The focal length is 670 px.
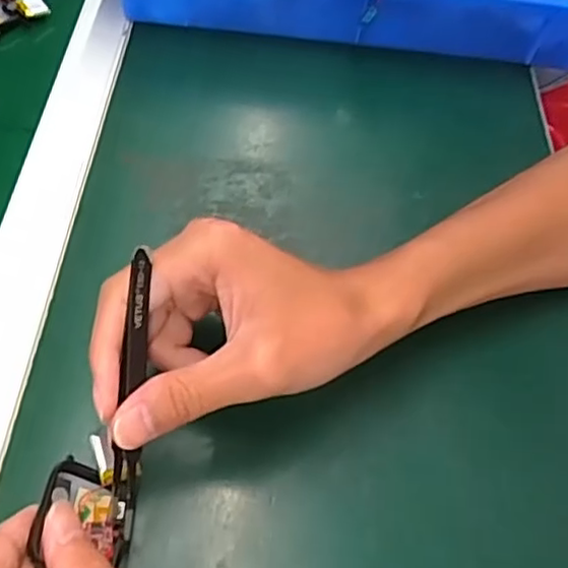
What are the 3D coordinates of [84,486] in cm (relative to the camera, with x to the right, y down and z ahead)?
(-8.7, 8.7, 28.9)

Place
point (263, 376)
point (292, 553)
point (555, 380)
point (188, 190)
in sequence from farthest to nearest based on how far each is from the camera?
1. point (188, 190)
2. point (555, 380)
3. point (292, 553)
4. point (263, 376)

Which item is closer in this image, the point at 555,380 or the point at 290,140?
the point at 555,380

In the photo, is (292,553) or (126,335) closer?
(126,335)

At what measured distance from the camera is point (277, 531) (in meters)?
0.311

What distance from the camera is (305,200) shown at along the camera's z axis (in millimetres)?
410

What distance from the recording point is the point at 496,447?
344 millimetres

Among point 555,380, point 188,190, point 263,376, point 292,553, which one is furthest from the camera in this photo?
point 188,190

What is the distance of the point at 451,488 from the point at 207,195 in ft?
0.686

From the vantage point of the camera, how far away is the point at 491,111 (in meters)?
0.467

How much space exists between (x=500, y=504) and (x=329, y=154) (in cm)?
22.4

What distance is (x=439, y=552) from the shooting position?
316mm

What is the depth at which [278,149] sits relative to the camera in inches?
16.78

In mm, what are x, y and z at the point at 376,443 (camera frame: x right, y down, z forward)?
(43, 76, 336)

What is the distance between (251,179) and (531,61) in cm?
22.9

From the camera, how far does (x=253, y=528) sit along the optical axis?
0.310 metres

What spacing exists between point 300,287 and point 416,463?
0.110 meters

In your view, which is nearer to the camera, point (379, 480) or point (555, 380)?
point (379, 480)

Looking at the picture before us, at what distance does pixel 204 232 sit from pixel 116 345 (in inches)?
2.32

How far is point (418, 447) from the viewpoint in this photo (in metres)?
0.338

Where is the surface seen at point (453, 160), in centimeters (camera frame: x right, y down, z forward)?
(10.8, -8.2, 43.9)

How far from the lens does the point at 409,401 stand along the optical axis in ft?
1.137

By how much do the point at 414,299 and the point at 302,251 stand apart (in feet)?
0.322
